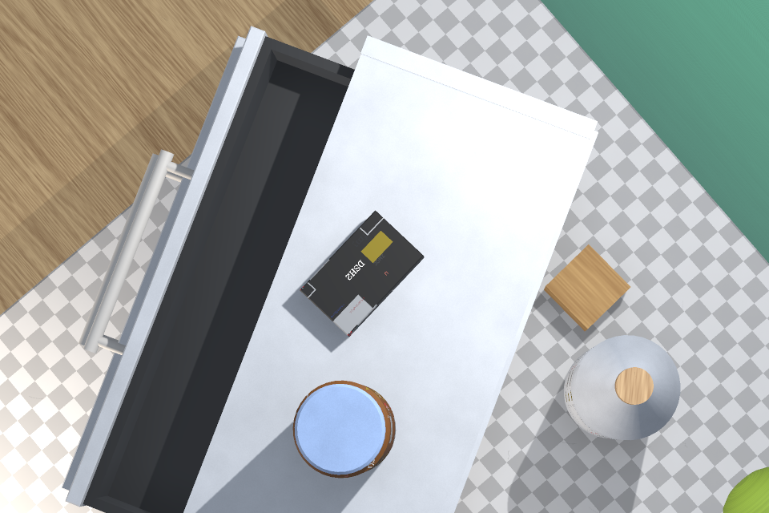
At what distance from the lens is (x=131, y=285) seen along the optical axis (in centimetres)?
205.7

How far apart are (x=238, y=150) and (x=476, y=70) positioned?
0.427 m

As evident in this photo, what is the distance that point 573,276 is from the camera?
1.984m

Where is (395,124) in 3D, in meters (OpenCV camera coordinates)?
(0.008, -0.100, 1.633)

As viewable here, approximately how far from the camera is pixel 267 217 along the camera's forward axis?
1.710 m

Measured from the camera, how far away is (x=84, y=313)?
205.7cm

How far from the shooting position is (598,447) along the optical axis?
2.026 m

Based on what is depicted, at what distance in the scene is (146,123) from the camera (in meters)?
2.951

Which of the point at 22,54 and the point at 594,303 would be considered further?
the point at 22,54

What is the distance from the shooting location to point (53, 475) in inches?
80.53

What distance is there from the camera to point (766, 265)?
6.669 feet

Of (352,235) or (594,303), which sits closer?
(352,235)

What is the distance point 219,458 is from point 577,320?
0.493 meters

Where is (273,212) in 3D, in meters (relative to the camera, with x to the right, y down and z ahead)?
(-0.088, -0.035, 1.710)

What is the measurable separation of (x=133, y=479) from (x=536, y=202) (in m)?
0.389

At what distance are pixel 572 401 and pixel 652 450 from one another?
0.175 metres
